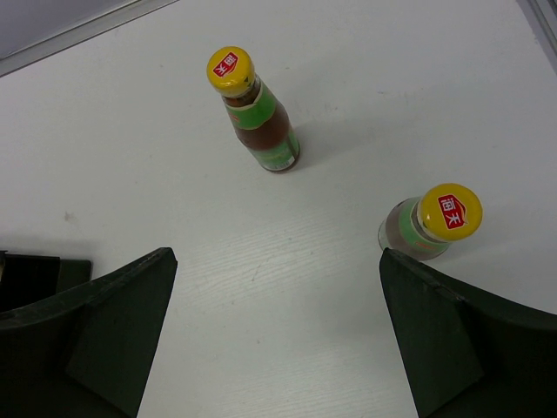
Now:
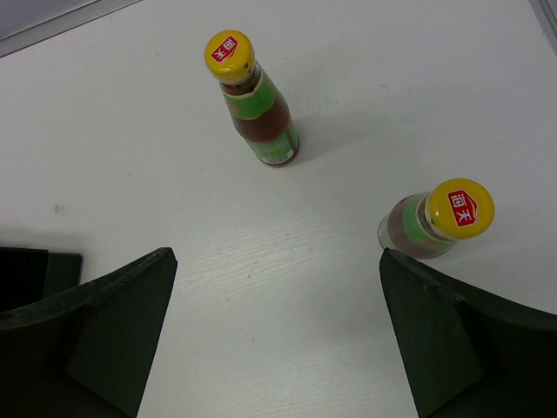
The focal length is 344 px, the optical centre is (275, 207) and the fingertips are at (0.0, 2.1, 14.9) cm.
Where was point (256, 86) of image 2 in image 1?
[256, 98]
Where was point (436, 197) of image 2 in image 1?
[427, 201]
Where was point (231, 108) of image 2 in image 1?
[232, 119]
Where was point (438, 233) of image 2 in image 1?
[430, 236]
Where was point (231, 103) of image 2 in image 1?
[233, 114]
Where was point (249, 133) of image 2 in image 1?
[250, 142]
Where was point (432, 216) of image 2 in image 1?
[423, 219]
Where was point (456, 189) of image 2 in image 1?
[446, 193]
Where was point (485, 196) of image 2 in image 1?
[473, 200]
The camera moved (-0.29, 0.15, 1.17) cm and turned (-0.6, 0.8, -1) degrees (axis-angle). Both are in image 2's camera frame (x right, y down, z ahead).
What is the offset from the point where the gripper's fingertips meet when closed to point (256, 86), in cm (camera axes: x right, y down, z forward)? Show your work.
In image 1: (256, 98)
Lens distortion: small
Without the rotation = (256, 98) rotated by (0.6, -0.8, 1) degrees = (253, 94)
Shift in y = 94 − 86 = 8 px, too small to triangulate
Estimated depth ≈ 24.9 cm
Right of the camera = (x − centre x) × depth / focal length = (256 − 275) × 24.9 / 344 = -1.4 cm
Down from the camera = (y − centre y) × depth / focal length = (86 − 207) × 24.9 / 344 = -8.8 cm
From the fingertips = (right, down, depth) − fingertips = (-1.4, -8.8, 24.9) − (0.0, 2.1, 14.9) = (-1.4, -10.9, 10.0) cm
Between the fingers? no
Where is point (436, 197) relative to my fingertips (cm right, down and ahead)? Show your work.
In image 1: (427, 201)
Lens distortion: small
Without the rotation = (427, 201) rotated by (0.6, -0.8, 1) degrees = (421, 200)
Shift in x = 421 − 436 = -15 px
Pixels from centre = 421 − 275 = 146 px
Depth = (focal length × move right − pixels from centre × move ahead) / shift = (344 × (-0.29) − 146 × 1.17) / (-15) = (-99.76 − 170.82) / (-15) = -270.58 / (-15) = 18.0 cm
Right of the camera = (x − centre x) × depth / focal length = (436 − 275) × 18.0 / 344 = 8.4 cm
Down from the camera = (y − centre y) × depth / focal length = (197 − 207) × 18.0 / 344 = -0.5 cm
From the fingertips = (right, down, depth) − fingertips = (8.4, -0.5, 18.0) − (0.0, 2.1, 14.9) = (8.4, -2.6, 3.1) cm
Between the fingers? no
